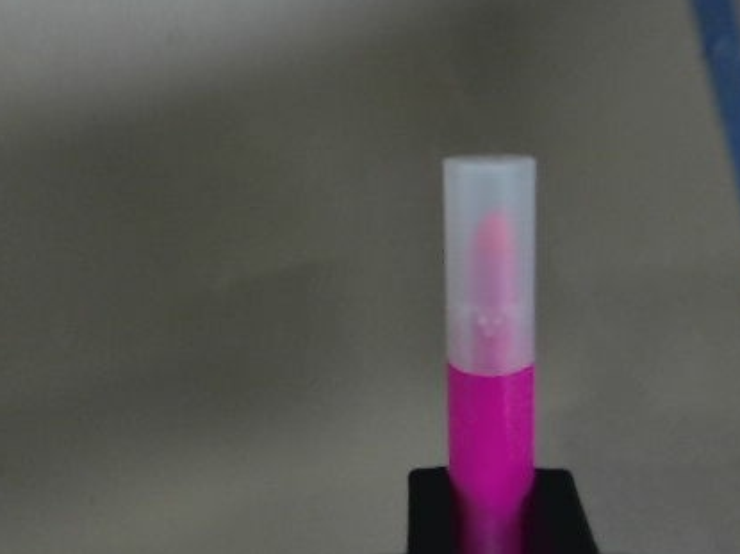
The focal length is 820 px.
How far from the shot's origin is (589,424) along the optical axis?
196 mm

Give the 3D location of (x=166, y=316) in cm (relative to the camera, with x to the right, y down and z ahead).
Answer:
(-5.0, 1.0, 21.0)

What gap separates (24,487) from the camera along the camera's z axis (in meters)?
0.227

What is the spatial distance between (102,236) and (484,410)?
0.378ft

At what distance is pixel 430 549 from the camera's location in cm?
13.0

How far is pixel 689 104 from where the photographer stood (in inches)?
6.90

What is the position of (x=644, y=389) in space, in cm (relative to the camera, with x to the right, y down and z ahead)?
(6.4, 2.6, 19.1)

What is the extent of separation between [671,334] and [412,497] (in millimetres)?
77

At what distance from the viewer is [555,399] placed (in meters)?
0.196

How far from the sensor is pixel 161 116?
199 mm

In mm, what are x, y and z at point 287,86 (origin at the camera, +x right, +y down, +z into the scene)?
(-19, -44, 190)

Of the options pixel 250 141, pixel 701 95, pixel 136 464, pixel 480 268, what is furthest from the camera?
pixel 136 464

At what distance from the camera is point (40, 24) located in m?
0.199

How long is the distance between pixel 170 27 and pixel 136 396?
0.092m

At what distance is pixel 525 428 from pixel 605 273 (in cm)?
6.0

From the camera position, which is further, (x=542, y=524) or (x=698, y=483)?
(x=698, y=483)

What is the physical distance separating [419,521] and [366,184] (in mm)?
81

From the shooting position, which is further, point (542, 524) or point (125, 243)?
point (125, 243)

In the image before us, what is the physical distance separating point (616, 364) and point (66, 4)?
0.507 ft

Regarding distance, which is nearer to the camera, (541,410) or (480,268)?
(480,268)

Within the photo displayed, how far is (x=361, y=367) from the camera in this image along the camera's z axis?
201 millimetres

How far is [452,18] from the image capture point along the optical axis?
180mm

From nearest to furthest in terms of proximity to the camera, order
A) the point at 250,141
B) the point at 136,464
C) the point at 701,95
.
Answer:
1. the point at 701,95
2. the point at 250,141
3. the point at 136,464
